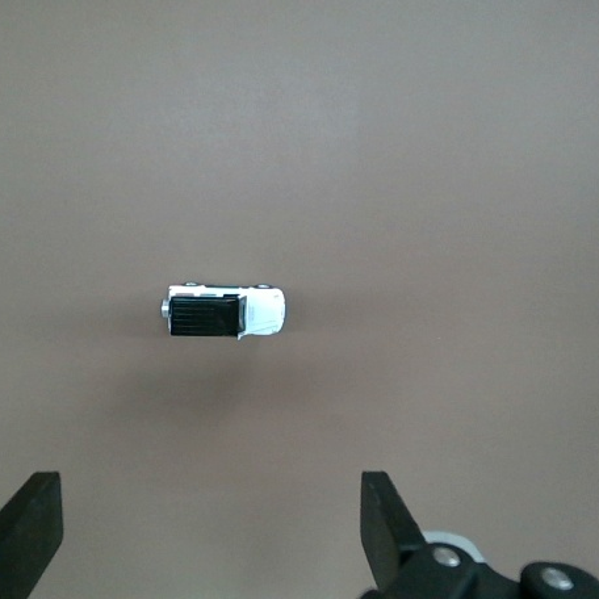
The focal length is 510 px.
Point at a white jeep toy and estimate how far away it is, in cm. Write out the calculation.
Position in the image: (195, 309)
Endpoints: (162, 309), (284, 311)
Span in the image = √((284 - 162)² + (311 - 309)²) = 122 px
Real span ≈ 13.0 cm
Depth = focal length · real span / span in the image = 510 · 13.0 / 122 = 54.3 cm
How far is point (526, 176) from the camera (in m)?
0.561
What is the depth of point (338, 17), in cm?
52.9
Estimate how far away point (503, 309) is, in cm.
58.6
